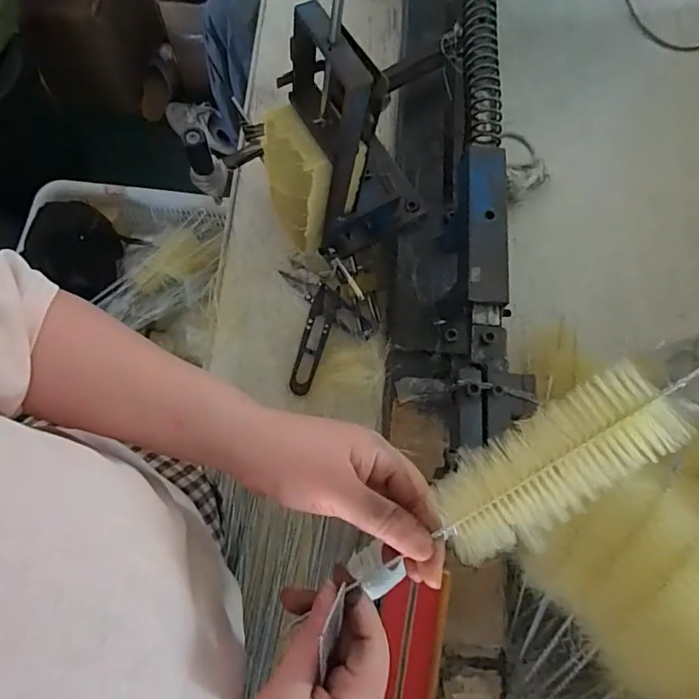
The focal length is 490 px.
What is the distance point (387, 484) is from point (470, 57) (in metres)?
0.364

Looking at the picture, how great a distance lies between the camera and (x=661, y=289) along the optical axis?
53.7 centimetres

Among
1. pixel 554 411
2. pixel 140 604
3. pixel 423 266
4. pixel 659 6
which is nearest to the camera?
pixel 140 604

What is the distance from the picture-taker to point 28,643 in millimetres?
172

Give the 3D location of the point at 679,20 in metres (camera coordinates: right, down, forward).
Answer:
(0.422, -0.422, 0.648)

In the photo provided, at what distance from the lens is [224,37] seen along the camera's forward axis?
1188 mm

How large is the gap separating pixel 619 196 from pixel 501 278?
316 mm

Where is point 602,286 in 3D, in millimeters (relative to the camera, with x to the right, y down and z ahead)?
(266, -67, 536)

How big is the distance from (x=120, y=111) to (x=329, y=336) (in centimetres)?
132.7

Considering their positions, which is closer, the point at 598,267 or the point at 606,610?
the point at 606,610

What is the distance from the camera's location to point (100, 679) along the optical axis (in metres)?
0.187

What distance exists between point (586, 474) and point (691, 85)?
62.8cm

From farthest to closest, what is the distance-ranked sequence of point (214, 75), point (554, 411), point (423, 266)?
1. point (214, 75)
2. point (423, 266)
3. point (554, 411)

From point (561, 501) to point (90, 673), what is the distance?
8.39 inches

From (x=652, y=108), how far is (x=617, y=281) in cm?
23.8

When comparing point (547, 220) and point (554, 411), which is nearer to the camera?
point (554, 411)

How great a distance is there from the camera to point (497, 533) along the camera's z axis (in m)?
0.251

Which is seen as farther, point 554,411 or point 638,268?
point 638,268

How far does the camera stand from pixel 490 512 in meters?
0.254

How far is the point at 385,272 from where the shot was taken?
0.508m

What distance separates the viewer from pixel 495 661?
0.399 metres

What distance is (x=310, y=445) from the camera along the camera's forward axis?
0.877ft

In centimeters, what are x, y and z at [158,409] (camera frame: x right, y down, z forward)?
(-11.5, 3.6, 28.6)
